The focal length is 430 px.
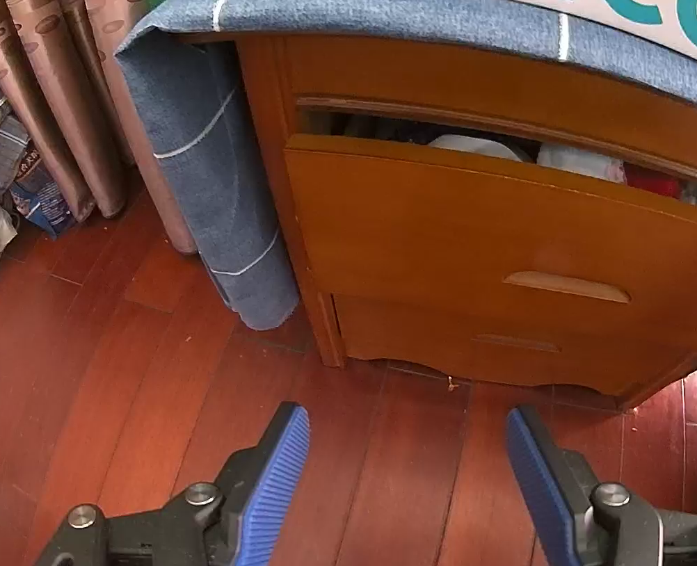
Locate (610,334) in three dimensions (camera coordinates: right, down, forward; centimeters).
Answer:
(25.2, 5.0, 35.6)

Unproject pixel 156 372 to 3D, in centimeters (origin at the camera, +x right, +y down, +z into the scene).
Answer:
(-28.8, 12.9, 58.1)

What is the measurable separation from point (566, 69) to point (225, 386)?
0.537 meters

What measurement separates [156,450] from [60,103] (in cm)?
57.1

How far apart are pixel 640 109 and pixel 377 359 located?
17.62 inches

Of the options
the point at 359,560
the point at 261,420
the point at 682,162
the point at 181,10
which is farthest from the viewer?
the point at 261,420

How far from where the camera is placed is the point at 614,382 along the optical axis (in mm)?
450

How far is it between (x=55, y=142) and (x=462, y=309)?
2.416 feet

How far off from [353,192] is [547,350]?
284 millimetres

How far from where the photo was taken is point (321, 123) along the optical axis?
0.295 meters

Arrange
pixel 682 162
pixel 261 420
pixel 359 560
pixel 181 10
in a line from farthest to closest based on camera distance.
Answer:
pixel 261 420, pixel 359 560, pixel 682 162, pixel 181 10

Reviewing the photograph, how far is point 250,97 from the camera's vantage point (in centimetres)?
25.6

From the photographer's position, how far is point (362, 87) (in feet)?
0.774

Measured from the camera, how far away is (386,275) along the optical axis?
0.358 metres

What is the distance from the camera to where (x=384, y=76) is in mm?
226

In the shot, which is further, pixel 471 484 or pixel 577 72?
pixel 471 484

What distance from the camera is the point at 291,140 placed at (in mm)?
276

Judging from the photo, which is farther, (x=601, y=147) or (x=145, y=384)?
(x=145, y=384)

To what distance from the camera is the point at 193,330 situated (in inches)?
24.27

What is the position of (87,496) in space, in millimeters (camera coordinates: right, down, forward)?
(-390, 299, 477)

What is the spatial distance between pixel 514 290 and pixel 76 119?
72.9 cm

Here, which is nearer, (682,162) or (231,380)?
(682,162)

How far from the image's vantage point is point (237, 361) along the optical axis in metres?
0.581
